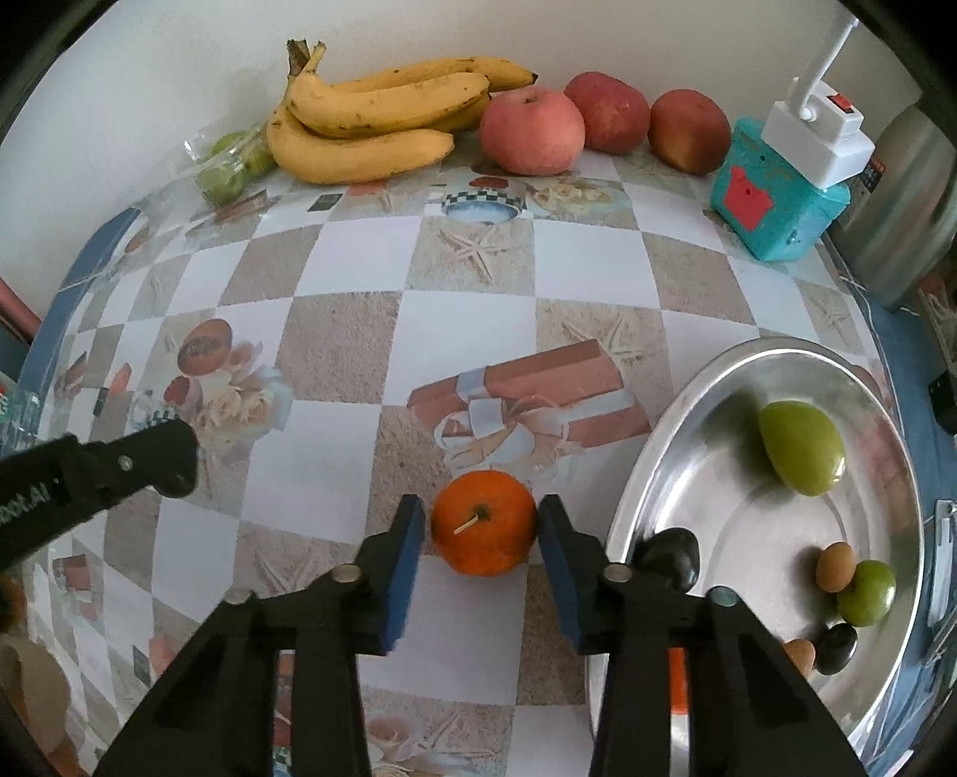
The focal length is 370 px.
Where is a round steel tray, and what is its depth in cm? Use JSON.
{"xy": [703, 473], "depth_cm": 13.5}
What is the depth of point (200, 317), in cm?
18.8
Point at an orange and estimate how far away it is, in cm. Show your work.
Pixel: (483, 516)
Edge pixels: (430, 523), (535, 523)
Size in pixels = 535 − 430 = 105 px
Real size ≈ 3.4 cm
Distance from the camera = focal length × real size / size in pixels = 370 × 3.4 / 105 = 12.0 cm
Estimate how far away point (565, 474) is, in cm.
14.2
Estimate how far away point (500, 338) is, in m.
0.165
